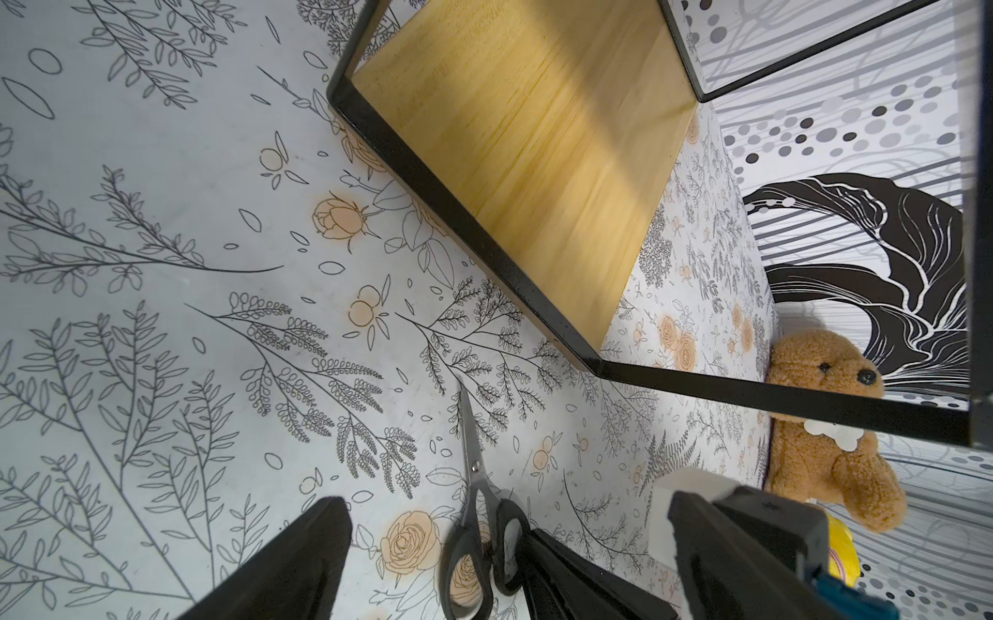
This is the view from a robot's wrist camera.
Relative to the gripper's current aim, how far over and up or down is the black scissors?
Left by 0.020m, down by 0.093m.

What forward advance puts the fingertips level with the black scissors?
About 0.048m.

